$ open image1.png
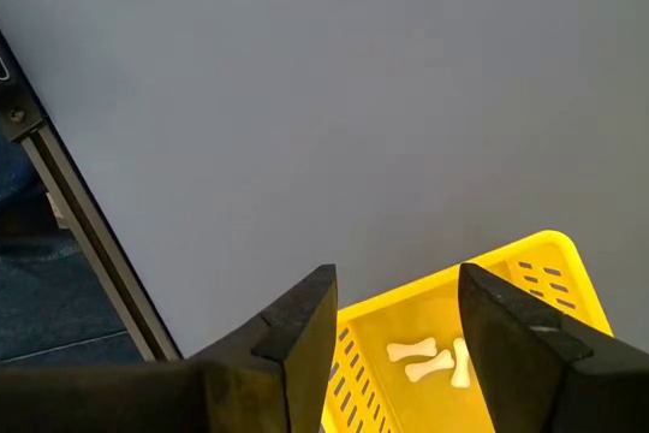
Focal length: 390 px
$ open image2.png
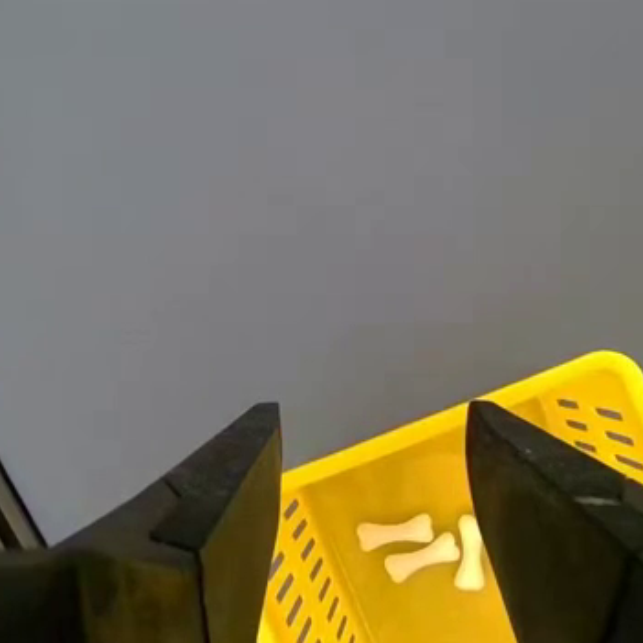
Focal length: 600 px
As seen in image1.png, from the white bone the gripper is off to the left.
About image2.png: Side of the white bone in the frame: right.
